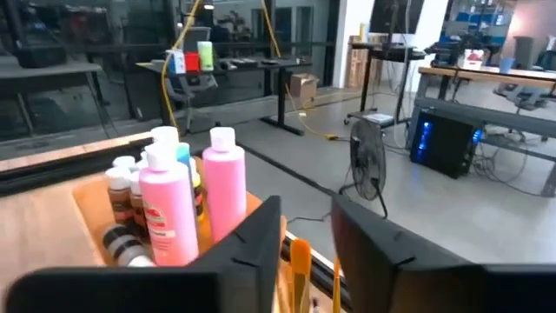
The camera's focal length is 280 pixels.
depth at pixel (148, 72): 8 feet
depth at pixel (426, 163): 8 feet
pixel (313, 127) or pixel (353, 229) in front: pixel (353, 229)
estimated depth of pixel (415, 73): 11 feet
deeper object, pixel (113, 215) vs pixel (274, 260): pixel (113, 215)
